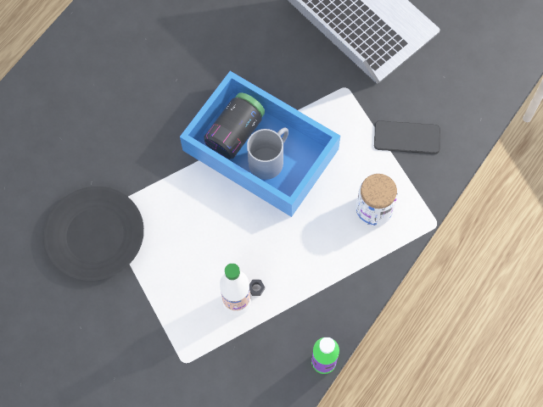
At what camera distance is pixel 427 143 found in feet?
7.422

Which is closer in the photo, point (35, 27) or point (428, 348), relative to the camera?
point (428, 348)

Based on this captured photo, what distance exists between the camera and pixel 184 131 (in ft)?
7.233

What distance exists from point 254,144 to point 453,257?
1.087 meters

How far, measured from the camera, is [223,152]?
221.5 centimetres

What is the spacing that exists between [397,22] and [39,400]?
120.6 centimetres

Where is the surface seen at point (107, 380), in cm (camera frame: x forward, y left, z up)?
(207.8, 34.7, -37.4)

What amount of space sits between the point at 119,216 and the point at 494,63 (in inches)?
37.72

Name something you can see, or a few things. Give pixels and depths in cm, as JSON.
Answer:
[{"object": "jar", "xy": [234, 125], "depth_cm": 219.8}, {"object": "mug", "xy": [266, 153], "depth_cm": 225.8}]

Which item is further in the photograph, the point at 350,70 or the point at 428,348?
the point at 428,348

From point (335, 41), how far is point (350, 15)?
0.134 m

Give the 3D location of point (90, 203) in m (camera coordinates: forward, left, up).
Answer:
(2.215, 0.409, 0.001)

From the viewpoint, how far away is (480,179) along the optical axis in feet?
10.390

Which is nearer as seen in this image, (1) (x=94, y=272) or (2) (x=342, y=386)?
(1) (x=94, y=272)

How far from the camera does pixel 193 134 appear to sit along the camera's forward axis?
2228 mm

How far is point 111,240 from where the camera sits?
86.11 inches

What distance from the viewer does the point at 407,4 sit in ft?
7.856

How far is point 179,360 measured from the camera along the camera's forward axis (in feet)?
6.863
